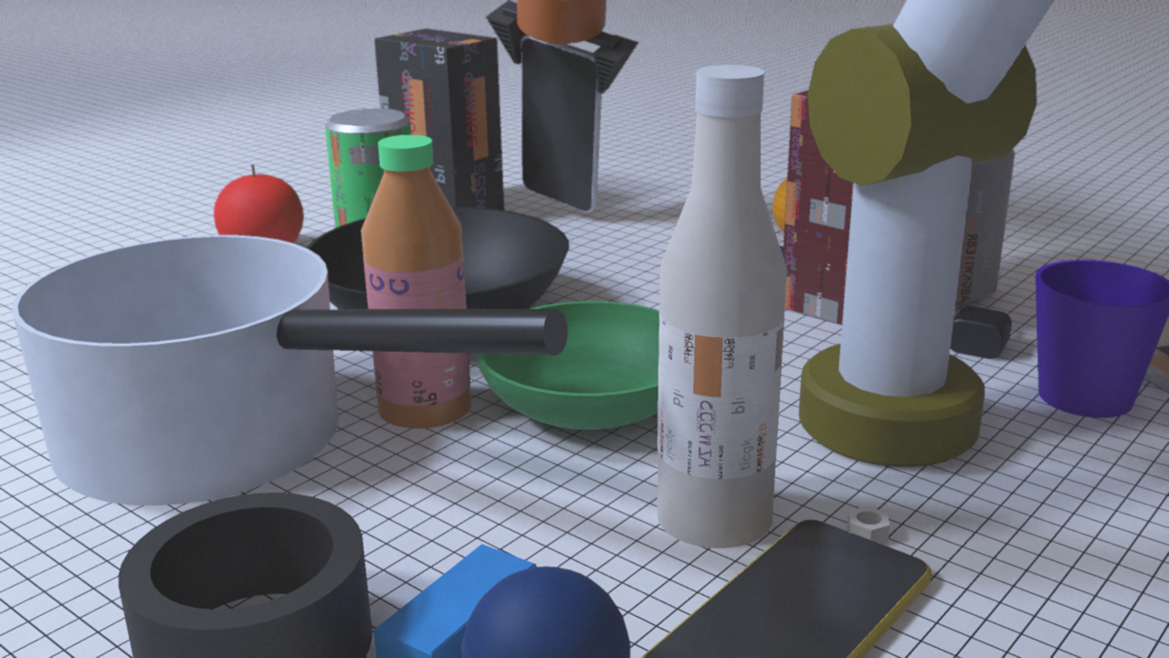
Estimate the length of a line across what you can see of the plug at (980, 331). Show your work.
Real size ≈ 3.3 cm
Edge pixels: (976, 357), (985, 309)
Apparent size = √((985 − 976)² + (357 − 309)²) = 49 px
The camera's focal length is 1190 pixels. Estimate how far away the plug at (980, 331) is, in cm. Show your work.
Depth = focal length × real size / apparent size = 1190 × 3.3 / 49 = 80.1 cm
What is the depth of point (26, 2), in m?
2.39
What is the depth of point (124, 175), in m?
1.23
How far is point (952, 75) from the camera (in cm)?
57.9
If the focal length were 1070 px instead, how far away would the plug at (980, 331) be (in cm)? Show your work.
Depth = focal length × real size / apparent size = 1070 × 3.3 / 49 = 72.1 cm
